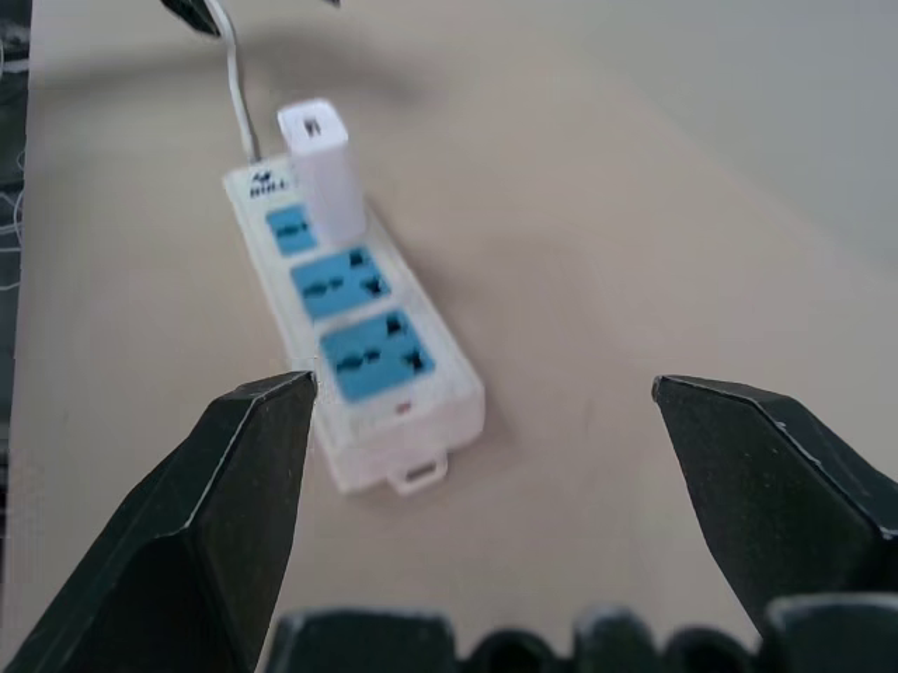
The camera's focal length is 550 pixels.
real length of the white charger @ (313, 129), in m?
I'd say 0.056 m.

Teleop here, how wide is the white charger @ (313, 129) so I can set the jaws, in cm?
Close to 2.2 cm.

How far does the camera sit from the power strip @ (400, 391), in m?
The camera is 0.182 m from the power strip @ (400, 391).

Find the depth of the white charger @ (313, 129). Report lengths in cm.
Around 20.5 cm.

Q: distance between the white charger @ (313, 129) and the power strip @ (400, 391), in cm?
About 10.4 cm, straight-line.

